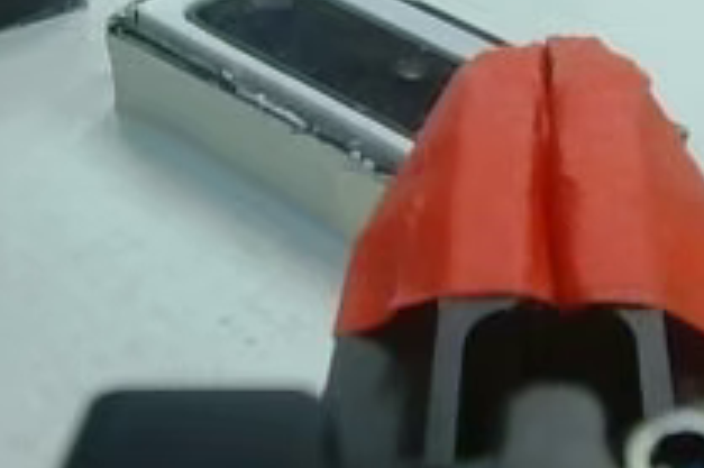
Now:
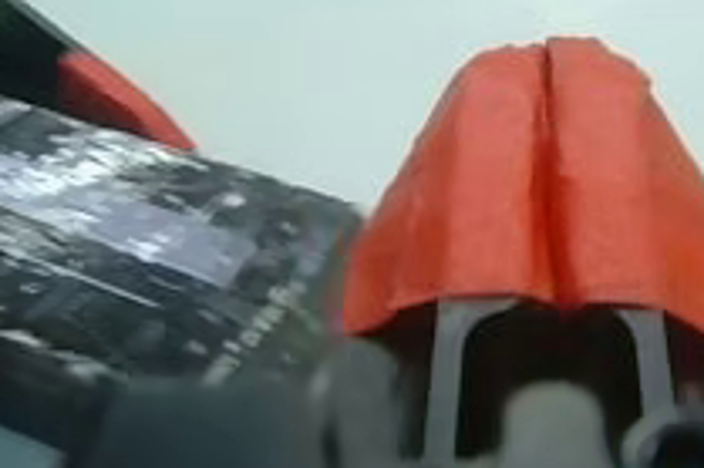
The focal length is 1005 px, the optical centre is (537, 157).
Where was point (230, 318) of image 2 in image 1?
hidden
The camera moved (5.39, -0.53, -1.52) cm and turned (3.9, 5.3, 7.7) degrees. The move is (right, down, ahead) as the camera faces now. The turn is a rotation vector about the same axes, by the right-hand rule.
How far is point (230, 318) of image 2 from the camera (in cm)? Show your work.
Same point in image 1: hidden, so can't triangulate
Depth by eye ≈ 17.6 cm
